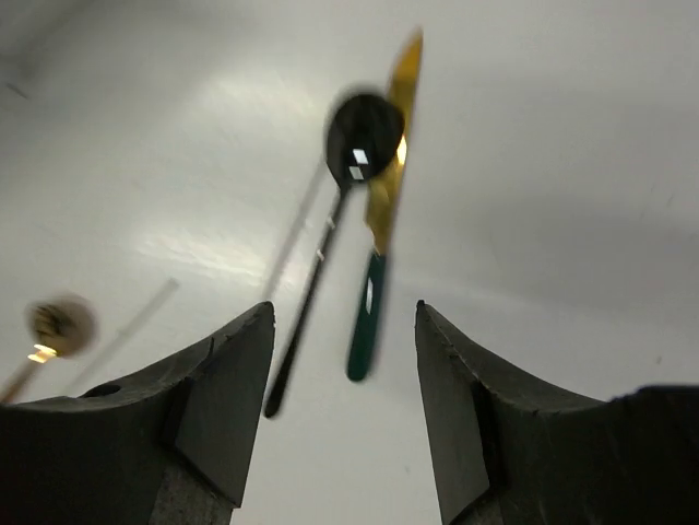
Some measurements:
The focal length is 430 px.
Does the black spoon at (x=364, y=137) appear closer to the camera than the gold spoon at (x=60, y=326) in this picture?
yes
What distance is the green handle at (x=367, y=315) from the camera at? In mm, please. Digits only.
252
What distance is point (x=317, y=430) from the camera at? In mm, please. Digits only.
279
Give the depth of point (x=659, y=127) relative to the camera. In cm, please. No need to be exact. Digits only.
21
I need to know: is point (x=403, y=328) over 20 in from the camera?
no
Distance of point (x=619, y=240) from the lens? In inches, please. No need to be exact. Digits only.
9
